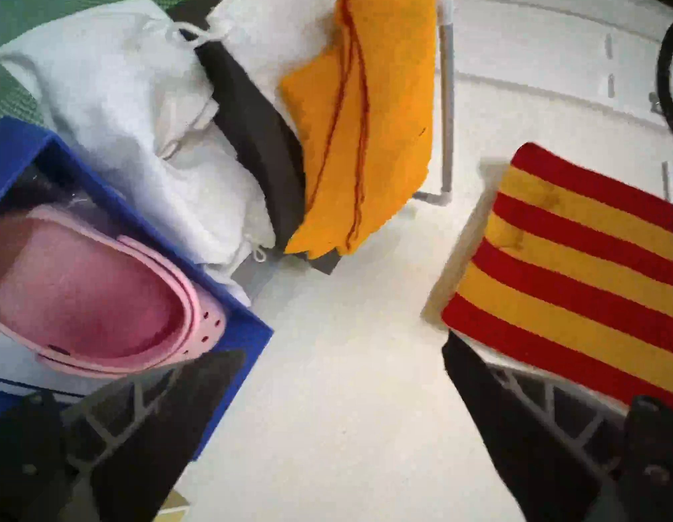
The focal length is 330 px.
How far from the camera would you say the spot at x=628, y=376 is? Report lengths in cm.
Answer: The camera is 31.7 cm from the spot at x=628, y=376.
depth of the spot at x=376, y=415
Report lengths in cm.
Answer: I'd say 36.6 cm.
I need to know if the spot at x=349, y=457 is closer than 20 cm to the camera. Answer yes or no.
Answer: No.
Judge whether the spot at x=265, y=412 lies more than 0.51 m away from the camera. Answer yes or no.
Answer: No.
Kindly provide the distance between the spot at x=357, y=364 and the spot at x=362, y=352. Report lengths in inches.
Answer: Around 0.7 in, point to point.
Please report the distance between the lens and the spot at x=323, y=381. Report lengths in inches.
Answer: 15.7 in from the camera.
